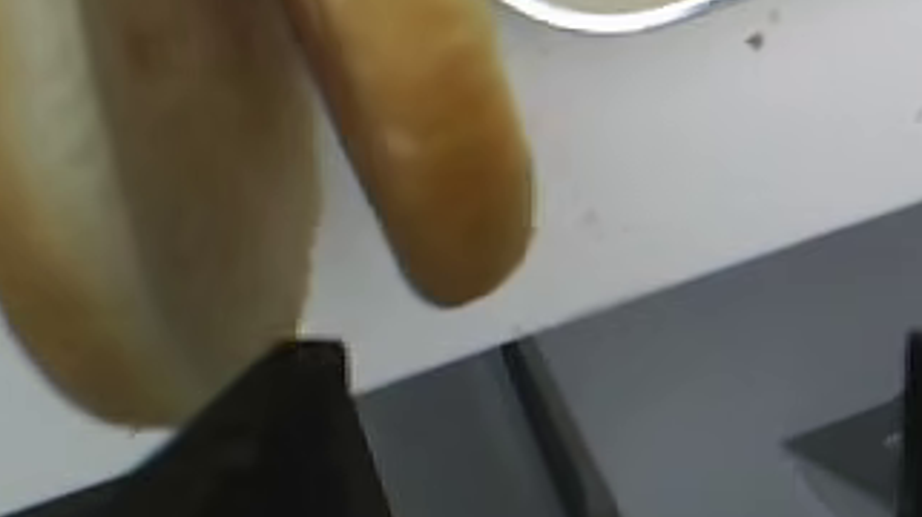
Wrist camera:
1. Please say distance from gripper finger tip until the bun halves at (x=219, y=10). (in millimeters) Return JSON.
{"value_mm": 93}
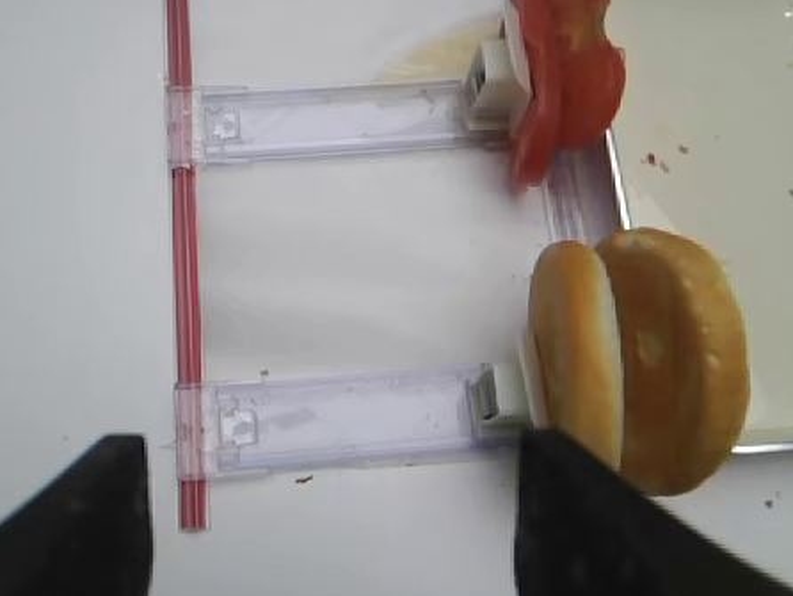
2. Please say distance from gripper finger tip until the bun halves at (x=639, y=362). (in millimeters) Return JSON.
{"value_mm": 212}
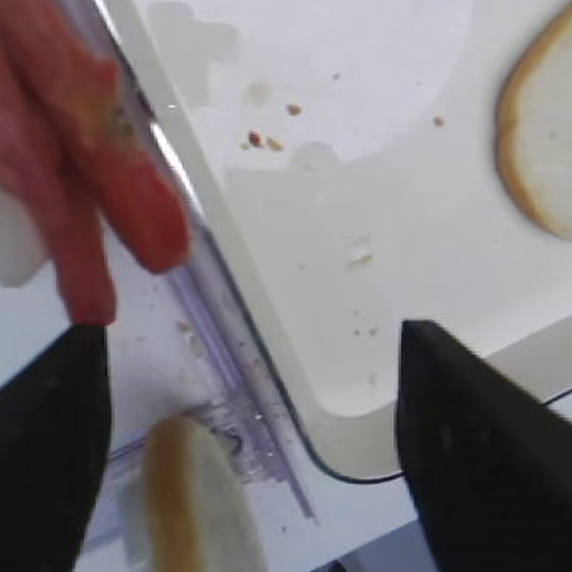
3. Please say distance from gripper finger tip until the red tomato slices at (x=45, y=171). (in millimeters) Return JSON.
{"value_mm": 73}
